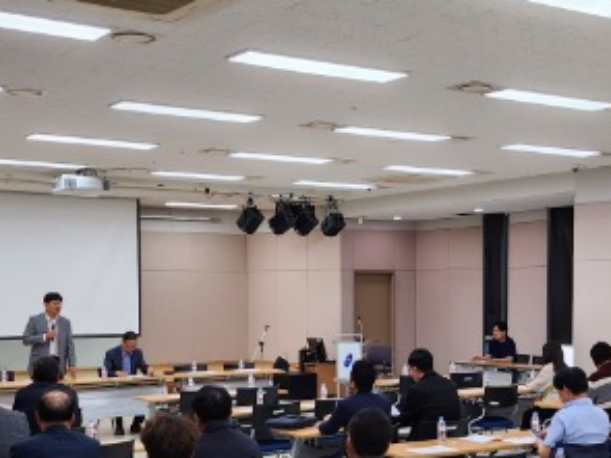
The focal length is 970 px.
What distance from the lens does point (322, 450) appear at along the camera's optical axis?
8527mm

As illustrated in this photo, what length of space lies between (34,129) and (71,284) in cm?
645

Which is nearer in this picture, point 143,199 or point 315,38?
point 315,38

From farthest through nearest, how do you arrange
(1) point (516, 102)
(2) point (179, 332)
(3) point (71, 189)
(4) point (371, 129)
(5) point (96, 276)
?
(2) point (179, 332) > (5) point (96, 276) > (3) point (71, 189) > (4) point (371, 129) > (1) point (516, 102)

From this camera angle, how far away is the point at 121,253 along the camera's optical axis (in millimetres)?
16645

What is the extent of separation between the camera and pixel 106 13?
19.1 ft

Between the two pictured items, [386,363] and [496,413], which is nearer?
[496,413]

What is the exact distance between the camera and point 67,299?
637 inches

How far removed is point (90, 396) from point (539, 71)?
25.7 ft

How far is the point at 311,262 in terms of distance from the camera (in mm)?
19079

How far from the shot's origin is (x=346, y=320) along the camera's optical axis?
18500mm

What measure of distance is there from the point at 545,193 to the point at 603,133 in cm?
428

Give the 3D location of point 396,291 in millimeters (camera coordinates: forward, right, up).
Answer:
(20340, 1927, -1315)

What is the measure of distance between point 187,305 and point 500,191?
24.2 feet

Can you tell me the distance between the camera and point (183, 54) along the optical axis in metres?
6.83

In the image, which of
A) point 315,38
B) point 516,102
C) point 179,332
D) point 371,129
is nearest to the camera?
point 315,38

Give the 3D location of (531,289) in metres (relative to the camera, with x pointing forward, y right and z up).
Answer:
(17.66, 4.17, -1.11)

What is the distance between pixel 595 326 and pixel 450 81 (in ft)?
21.4

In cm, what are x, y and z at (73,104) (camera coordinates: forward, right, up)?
(877, -201, 107)

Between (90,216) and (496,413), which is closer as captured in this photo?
(496,413)

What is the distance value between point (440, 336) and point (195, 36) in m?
14.2

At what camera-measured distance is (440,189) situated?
15.8 meters

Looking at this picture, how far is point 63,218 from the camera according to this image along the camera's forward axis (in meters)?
16.3
